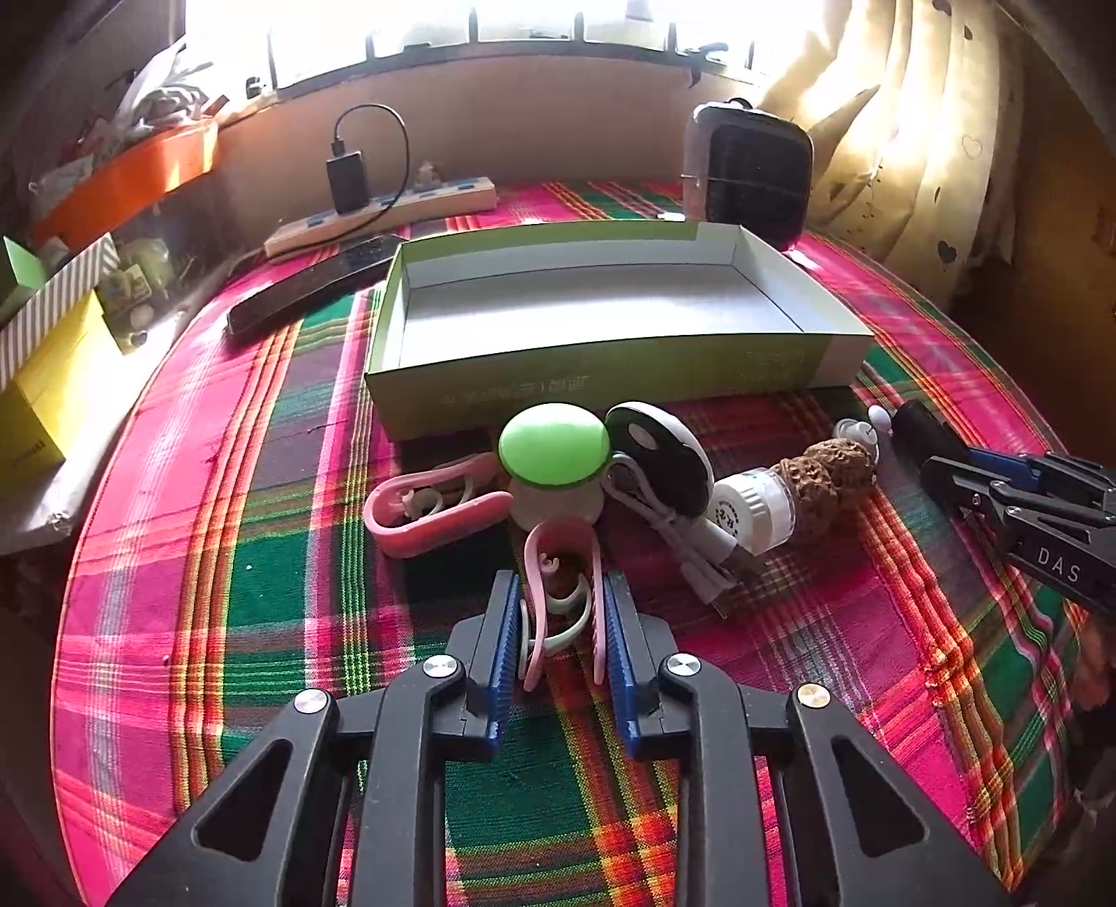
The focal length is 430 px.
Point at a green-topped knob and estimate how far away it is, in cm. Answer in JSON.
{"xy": [556, 445], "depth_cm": 12.5}
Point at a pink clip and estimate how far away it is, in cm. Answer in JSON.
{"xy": [385, 508], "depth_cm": 13.2}
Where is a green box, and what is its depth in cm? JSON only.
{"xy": [497, 322], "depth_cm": 22.4}
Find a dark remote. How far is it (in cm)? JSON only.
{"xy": [354, 268], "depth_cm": 26.9}
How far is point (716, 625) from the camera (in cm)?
12.1
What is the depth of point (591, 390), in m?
0.169
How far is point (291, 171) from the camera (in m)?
0.391
